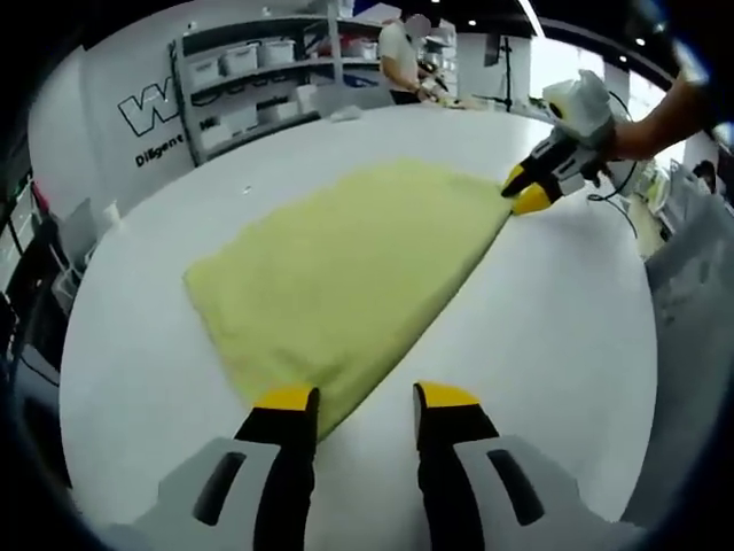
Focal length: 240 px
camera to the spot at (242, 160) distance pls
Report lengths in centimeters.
56.0

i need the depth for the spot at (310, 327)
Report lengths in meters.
0.149

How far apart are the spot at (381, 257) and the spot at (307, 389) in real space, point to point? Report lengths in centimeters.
12.0

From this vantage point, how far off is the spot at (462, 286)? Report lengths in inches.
6.7

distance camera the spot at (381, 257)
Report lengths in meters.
0.192

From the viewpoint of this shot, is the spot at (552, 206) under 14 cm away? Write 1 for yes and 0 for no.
0

